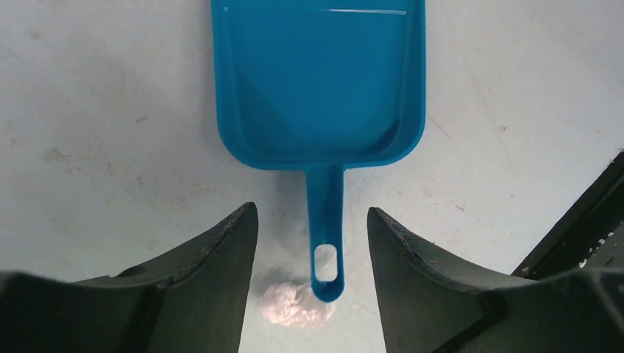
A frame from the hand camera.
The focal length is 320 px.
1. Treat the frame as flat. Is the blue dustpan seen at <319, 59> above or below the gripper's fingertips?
above
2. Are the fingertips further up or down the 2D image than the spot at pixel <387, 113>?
down
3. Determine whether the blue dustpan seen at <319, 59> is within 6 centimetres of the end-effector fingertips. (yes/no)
no
